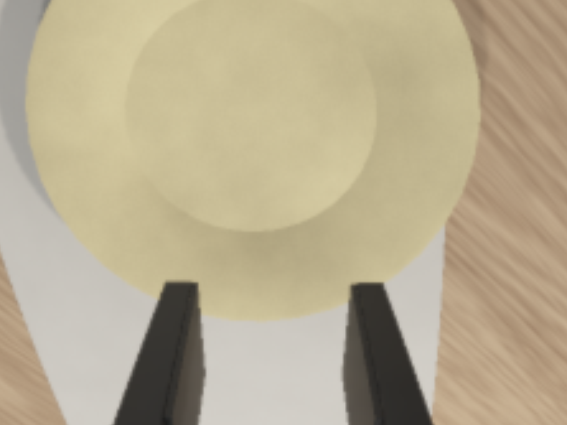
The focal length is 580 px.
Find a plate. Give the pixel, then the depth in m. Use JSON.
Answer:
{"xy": [252, 100], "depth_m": 0.215}

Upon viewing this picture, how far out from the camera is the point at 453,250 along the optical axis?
246 mm

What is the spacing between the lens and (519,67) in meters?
0.211

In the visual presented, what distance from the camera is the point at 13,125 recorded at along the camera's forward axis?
22.4 cm

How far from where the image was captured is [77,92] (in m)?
0.206

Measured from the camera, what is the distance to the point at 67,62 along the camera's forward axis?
0.656 ft

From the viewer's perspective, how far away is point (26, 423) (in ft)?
0.990

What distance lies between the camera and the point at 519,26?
8.03 inches

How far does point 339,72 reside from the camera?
0.687 feet
